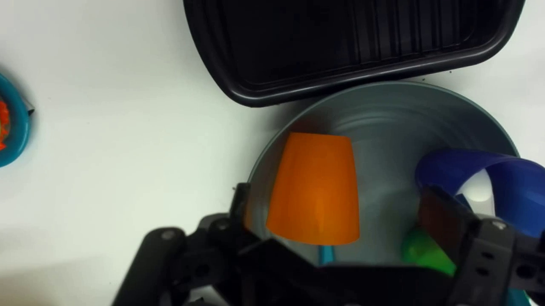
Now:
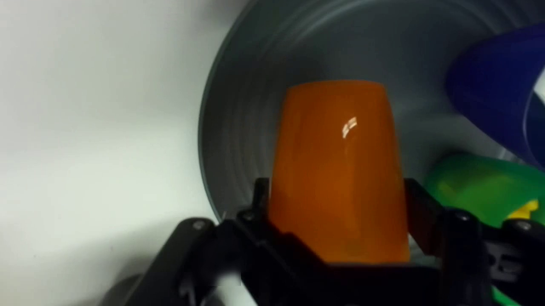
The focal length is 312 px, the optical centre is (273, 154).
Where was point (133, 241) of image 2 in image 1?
hidden
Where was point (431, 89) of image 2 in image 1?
[405, 178]
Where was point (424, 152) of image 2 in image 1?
[401, 222]
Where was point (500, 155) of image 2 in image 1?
hidden
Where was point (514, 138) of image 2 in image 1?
hidden
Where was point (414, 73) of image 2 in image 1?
[393, 167]
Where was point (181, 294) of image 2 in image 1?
on the gripper
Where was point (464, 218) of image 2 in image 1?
on the gripper
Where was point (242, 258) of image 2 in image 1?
on the gripper
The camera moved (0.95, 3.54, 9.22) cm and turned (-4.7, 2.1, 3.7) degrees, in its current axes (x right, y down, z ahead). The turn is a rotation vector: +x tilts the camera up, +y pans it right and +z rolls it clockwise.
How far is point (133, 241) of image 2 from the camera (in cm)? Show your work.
Match in image 1: hidden, so can't triangulate
Depth by eye ≈ 24.8 cm
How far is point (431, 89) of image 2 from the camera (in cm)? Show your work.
Match in image 1: (405, 178)
Lens distortion: small
Without the rotation = (405, 178) rotated by (4.7, -2.1, -3.7) degrees = (392, 144)
Parallax in y = 144 - 89 = 55 px
Pixels from centre = 144 - 154 = -10 px
Depth = (focal length · move down - pixels from centre · move ahead) / parallax = (312 · 3.54 - (-10) · 9.22) / 55 = (1104.48 - (-92.2)) / 55 = 1196.68 / 55 = 21.8 cm
